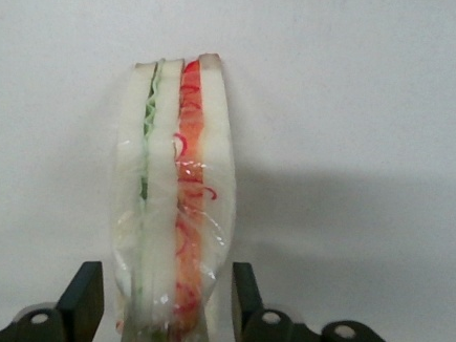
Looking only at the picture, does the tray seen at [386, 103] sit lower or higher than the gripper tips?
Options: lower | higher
higher
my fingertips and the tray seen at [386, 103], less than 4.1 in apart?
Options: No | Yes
No
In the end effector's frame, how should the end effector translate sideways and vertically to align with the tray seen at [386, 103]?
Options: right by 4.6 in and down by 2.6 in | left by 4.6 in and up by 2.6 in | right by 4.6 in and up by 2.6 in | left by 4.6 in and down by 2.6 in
right by 4.6 in and up by 2.6 in
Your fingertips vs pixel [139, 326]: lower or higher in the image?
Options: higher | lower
higher
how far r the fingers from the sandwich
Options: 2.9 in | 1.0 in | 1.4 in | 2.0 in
1.4 in
